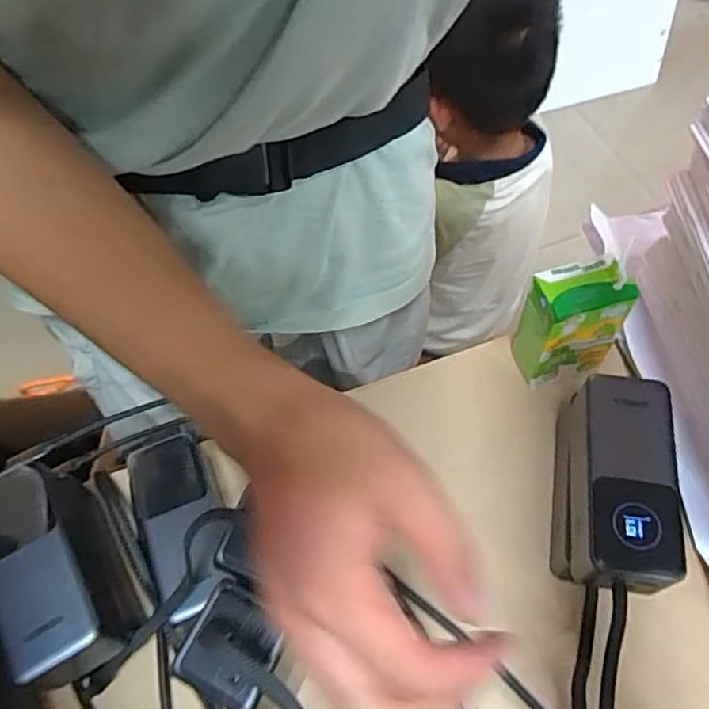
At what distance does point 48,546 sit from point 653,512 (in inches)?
14.29

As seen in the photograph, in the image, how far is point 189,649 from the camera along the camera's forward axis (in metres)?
0.31

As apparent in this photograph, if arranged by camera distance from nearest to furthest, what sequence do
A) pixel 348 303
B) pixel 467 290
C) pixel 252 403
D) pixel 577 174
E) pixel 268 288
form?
pixel 252 403 < pixel 268 288 < pixel 348 303 < pixel 467 290 < pixel 577 174

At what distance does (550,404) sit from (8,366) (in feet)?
4.76

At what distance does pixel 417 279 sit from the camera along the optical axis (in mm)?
505

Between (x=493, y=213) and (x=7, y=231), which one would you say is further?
(x=493, y=213)

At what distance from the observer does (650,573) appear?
0.35m

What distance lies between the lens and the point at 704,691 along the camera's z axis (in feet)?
1.30

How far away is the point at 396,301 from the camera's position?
50.9 cm

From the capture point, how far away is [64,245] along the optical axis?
0.867 feet

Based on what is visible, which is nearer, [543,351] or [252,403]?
[252,403]

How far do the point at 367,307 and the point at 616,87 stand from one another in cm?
160.5

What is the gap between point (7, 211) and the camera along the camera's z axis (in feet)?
0.88

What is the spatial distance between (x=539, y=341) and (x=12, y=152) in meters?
0.37

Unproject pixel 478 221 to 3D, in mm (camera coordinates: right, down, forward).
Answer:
(175, -187, 862)

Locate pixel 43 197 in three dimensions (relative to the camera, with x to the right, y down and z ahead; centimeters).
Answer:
(-13.5, -6.8, 26.7)

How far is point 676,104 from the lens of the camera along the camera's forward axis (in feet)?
6.99

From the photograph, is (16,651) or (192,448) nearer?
(16,651)

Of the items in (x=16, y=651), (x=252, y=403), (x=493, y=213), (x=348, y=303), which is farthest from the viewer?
(x=493, y=213)

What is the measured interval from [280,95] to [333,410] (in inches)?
5.75

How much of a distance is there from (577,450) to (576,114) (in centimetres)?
162.5

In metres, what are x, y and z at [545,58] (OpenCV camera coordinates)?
(0.226, -0.350, 0.728)

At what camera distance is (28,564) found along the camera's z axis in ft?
1.19
